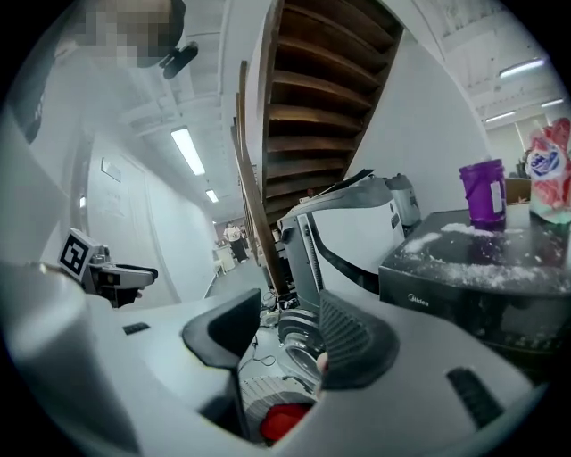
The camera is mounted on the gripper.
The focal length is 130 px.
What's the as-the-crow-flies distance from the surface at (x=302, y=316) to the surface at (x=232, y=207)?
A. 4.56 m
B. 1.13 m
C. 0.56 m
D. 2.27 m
A
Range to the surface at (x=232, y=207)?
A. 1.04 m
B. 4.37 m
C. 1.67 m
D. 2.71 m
B
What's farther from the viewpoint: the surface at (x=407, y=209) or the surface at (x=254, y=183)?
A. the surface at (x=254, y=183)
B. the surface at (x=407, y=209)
A
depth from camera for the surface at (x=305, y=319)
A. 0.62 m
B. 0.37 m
B
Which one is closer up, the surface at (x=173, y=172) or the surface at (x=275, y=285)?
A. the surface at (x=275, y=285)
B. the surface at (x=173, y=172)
A
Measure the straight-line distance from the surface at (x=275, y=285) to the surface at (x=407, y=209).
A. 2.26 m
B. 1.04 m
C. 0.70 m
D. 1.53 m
D
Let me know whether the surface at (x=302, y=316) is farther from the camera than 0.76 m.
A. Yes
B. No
B
